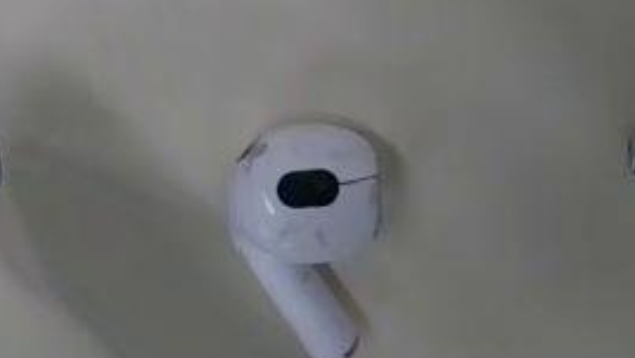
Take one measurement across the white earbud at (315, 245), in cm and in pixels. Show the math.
Real span ≈ 1.5 cm
Endpoints: (235, 245), (363, 245)
Span in pixels = 363 - 235 = 128 px
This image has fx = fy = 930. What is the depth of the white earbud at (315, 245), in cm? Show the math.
Depth = focal length * real span / span in pixels = 930 * 1.5 / 128 = 10.9 cm
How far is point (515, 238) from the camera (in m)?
0.109
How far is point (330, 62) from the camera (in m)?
0.104
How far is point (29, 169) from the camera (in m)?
0.111
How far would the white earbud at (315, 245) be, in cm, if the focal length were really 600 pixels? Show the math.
Depth = focal length * real span / span in pixels = 600 * 1.5 / 128 = 7.0 cm
